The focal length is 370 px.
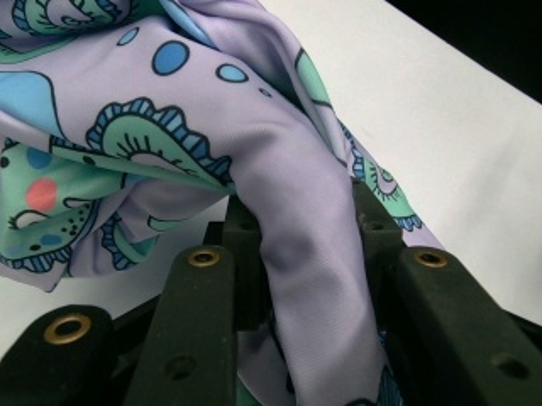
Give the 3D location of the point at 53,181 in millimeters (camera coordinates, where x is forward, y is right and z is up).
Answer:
(101, -60, 6)

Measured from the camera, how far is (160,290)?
0.636 feet

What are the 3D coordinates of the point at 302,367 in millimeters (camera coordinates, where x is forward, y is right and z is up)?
(70, 6, -32)

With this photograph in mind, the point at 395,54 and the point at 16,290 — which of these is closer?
the point at 16,290

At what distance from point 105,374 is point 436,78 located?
0.385 m

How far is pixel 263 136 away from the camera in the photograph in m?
0.085

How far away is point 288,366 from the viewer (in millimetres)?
72

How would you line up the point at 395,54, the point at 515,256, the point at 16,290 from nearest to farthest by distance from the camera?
the point at 16,290 → the point at 515,256 → the point at 395,54

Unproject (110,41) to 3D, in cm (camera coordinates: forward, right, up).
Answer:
(9.6, -4.2, 4.2)

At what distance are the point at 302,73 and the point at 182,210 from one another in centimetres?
5.8

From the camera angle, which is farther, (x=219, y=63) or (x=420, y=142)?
(x=420, y=142)

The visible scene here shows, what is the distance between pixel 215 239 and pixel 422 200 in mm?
222

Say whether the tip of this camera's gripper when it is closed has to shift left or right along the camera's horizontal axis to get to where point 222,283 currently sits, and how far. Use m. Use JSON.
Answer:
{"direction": "left", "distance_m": 0.018}

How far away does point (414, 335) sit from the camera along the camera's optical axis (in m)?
0.066

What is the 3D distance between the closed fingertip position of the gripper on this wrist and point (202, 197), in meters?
0.032

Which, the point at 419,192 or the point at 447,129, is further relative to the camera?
the point at 447,129

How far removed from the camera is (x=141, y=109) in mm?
88

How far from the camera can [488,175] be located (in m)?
0.307

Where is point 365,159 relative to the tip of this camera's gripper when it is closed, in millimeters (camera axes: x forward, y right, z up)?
(8, 21, 22)

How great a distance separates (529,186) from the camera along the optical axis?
312 millimetres

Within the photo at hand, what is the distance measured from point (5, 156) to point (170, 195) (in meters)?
0.046

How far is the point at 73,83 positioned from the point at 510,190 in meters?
0.329

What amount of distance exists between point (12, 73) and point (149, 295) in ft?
0.414

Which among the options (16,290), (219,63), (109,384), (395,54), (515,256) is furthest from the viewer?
(395,54)

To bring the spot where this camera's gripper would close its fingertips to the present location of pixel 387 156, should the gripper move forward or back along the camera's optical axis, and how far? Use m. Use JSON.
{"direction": "forward", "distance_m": 0.174}

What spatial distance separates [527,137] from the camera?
34.8 centimetres

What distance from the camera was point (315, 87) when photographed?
96 mm
